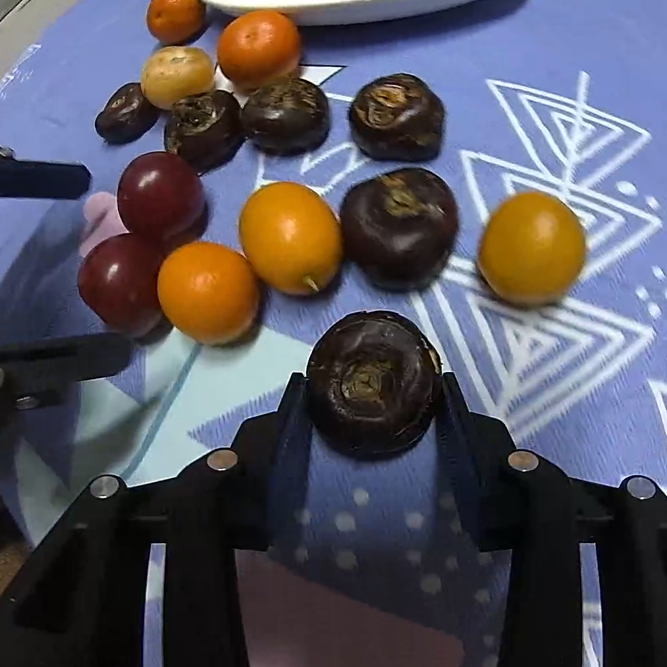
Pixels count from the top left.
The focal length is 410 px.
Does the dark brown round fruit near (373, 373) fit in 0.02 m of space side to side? no
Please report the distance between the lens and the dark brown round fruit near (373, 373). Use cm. 10.8 cm
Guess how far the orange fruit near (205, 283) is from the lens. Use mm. 122 mm
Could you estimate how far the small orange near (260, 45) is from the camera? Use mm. 170 mm
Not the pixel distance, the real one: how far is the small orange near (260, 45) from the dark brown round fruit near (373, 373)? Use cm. 16.4 cm
